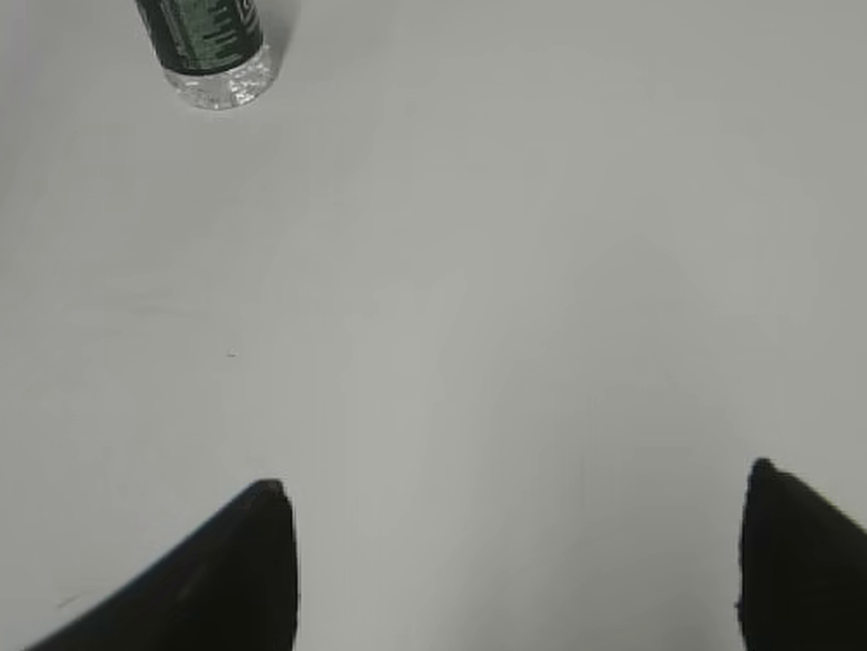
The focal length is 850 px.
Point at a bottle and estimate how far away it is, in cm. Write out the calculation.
Pixel: (203, 28)
Opposite edges: (151, 41), (255, 6)
Span in pixels = √((255 - 151)² + (41 - 6)²) = 110 px
Real span ≈ 5.7 cm
Depth = focal length · real span / span in pixels = 850 · 5.7 / 110 = 44.0 cm
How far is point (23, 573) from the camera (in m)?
0.35
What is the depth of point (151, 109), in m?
0.52
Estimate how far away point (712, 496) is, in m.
0.37
